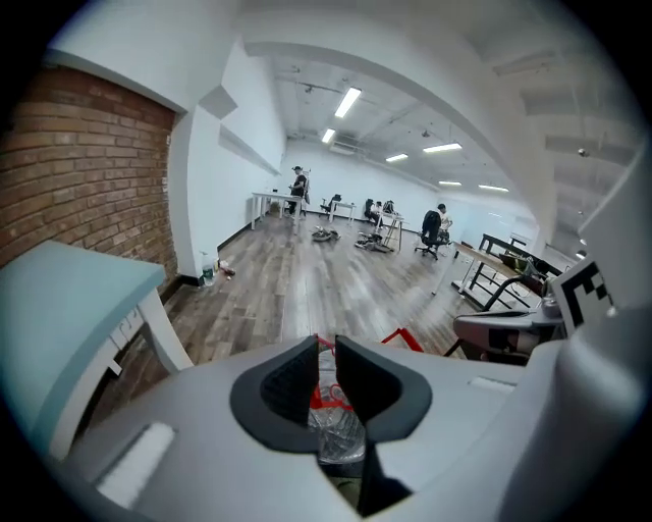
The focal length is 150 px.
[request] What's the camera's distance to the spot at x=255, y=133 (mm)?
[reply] It's 1948 millimeters away.
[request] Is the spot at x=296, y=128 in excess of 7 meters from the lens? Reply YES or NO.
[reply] NO
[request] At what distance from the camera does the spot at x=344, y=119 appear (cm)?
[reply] Looks like 359.9 centimeters.
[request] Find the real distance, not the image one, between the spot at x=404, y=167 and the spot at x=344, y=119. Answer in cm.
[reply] I get 316.1 centimeters.
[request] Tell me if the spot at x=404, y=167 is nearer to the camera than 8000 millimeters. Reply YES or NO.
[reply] YES
